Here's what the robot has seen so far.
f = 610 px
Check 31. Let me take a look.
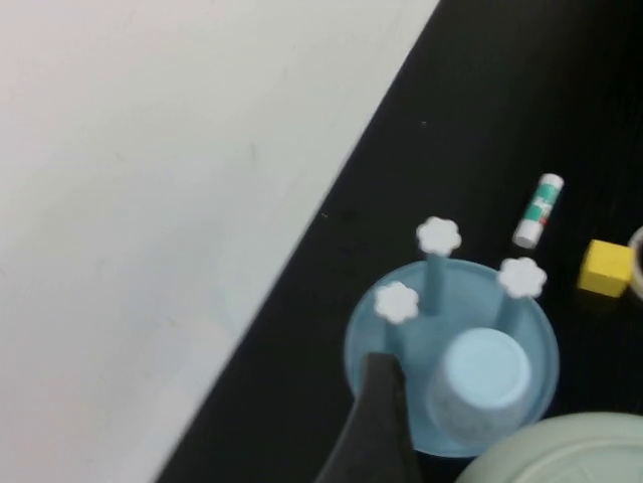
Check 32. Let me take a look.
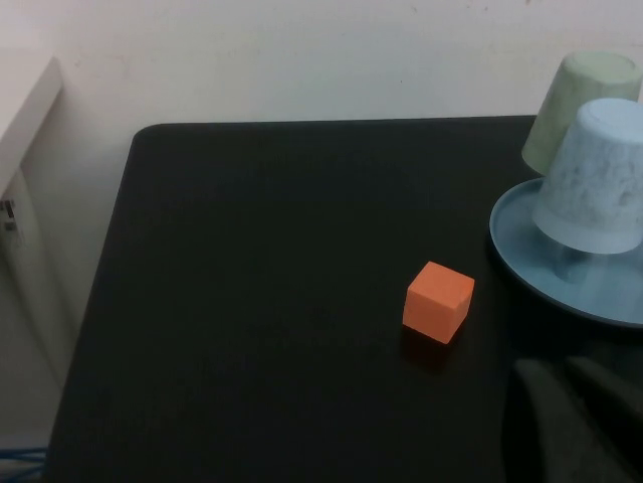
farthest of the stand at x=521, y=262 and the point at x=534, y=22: the point at x=534, y=22
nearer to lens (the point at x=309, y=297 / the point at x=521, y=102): the point at x=309, y=297
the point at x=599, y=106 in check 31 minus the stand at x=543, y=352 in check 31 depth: 10.3 centimeters
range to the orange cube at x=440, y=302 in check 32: 42.4 centimeters
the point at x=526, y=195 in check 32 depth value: 57.4 centimeters
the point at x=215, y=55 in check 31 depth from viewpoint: 40.2 centimeters
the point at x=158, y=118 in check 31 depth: 37.5 centimeters
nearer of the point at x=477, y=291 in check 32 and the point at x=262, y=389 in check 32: the point at x=262, y=389 in check 32
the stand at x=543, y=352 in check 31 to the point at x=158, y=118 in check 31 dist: 38.5 centimeters
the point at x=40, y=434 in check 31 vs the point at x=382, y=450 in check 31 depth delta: 30.9 centimeters
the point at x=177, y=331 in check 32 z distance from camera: 44.2 centimeters
